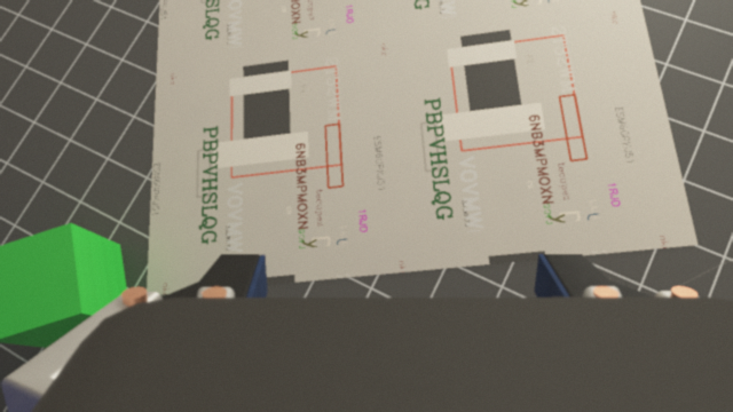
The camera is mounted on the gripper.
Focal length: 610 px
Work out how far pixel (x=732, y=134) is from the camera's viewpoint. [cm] Roughly 32.5 cm.
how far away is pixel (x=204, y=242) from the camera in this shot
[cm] 35.2 cm, roughly.
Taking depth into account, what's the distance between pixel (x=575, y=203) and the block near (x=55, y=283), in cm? They're about 27.0 cm apart.
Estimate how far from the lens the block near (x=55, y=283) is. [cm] The camera is 30.5 cm from the block near (x=55, y=283).
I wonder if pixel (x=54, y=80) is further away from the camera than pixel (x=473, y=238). Yes
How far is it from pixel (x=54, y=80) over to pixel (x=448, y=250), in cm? Estimated: 28.0 cm.
